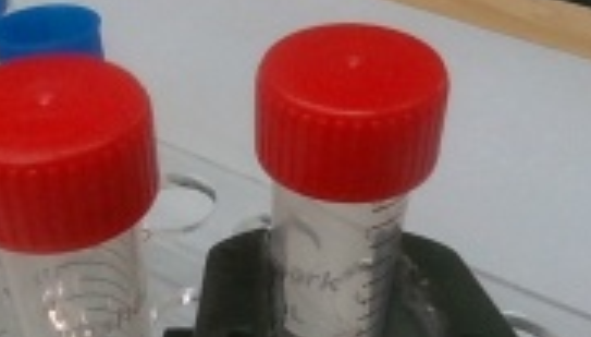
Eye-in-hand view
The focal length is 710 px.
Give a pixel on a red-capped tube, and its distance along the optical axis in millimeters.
(347, 269), 78 mm
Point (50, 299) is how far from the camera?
Approximately 74 mm
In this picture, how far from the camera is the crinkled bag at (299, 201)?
Not found
